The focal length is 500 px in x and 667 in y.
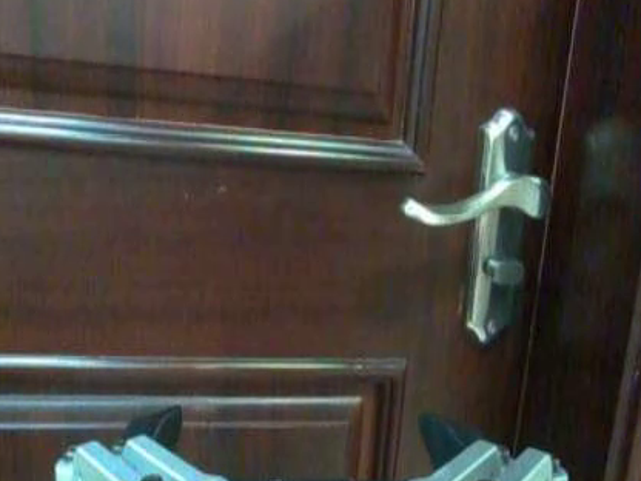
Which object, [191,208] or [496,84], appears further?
[496,84]

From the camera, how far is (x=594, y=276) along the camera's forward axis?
0.414 meters

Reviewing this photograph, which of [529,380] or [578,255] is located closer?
[578,255]

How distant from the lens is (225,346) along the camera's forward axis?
421 millimetres

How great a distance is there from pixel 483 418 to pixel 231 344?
246 mm

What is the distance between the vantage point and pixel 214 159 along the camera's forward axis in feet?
1.291

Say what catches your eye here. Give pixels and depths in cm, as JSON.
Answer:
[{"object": "silver lever door handle", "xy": [486, 207], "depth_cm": 39.8}, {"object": "dark mahogany panelled door", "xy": [117, 190], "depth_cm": 38.0}]

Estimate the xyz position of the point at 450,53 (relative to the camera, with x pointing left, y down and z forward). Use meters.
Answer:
(-0.105, -0.114, 0.424)

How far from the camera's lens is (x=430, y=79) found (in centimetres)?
42.3

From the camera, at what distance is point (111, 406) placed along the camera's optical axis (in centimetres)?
40.7

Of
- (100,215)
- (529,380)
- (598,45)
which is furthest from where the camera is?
(529,380)

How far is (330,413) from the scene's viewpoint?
0.454 meters

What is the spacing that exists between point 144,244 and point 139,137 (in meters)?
0.063

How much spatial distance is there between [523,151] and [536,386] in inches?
6.19

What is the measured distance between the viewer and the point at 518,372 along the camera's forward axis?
0.482 meters

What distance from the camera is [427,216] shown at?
0.388m

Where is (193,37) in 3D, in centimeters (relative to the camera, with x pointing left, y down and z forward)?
(9.7, -11.5, 37.6)

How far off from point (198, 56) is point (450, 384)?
12.25 inches
